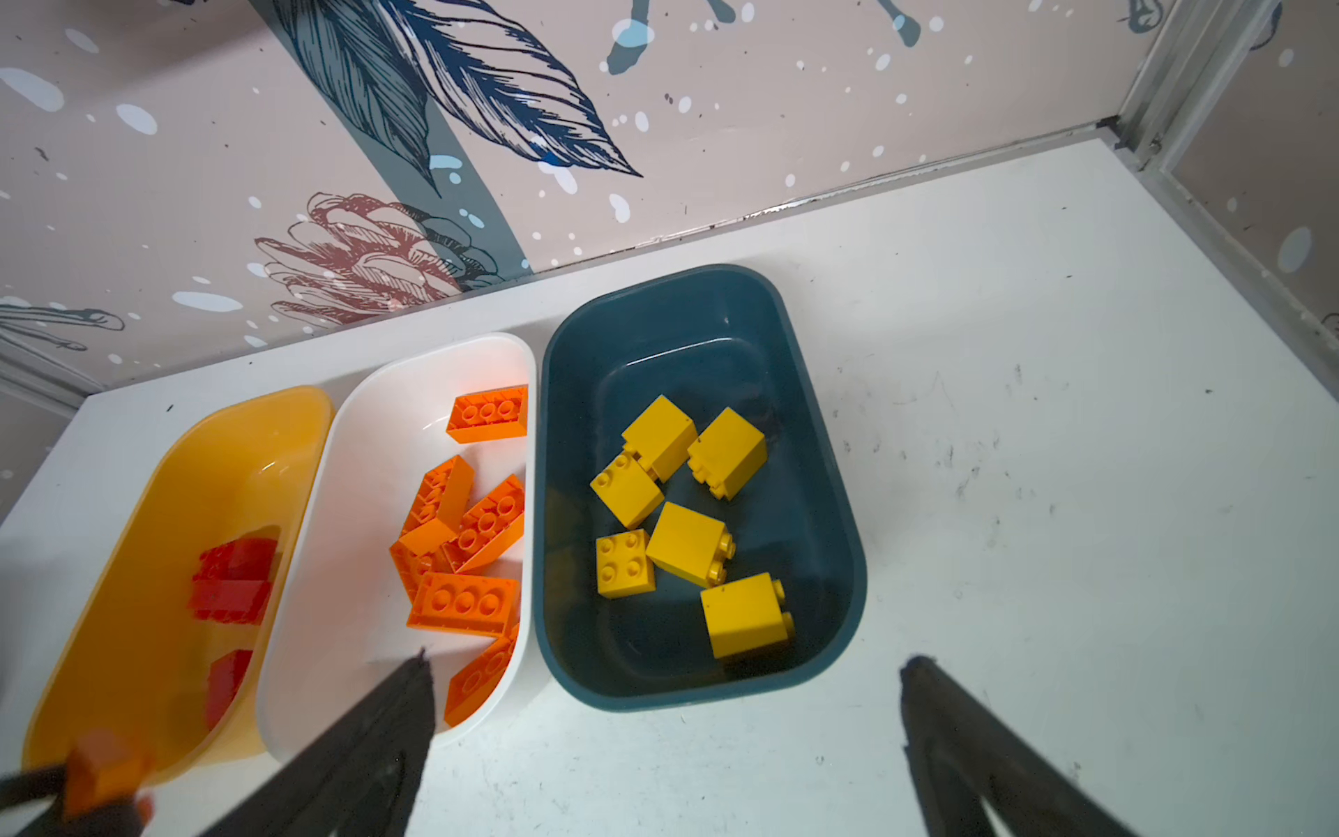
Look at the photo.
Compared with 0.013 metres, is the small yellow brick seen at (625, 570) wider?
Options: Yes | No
Yes
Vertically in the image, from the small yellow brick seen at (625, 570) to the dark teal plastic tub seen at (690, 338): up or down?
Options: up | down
up
